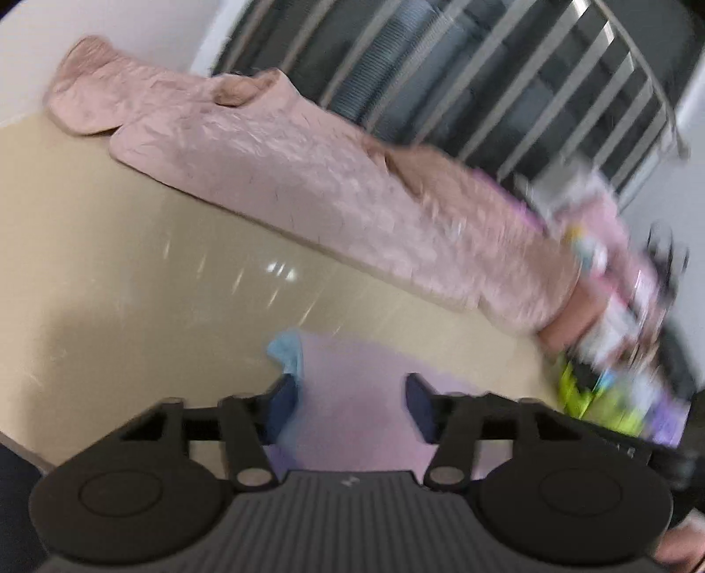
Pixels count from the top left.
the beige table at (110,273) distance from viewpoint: 177 millimetres
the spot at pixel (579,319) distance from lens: 464 millimetres
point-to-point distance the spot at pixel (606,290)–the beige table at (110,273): 656 millimetres
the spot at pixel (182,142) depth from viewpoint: 325 millimetres
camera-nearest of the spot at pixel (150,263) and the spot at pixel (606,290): the spot at pixel (150,263)
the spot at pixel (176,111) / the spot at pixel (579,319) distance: 689 millimetres
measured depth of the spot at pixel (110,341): 149 millimetres
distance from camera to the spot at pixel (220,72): 695 millimetres
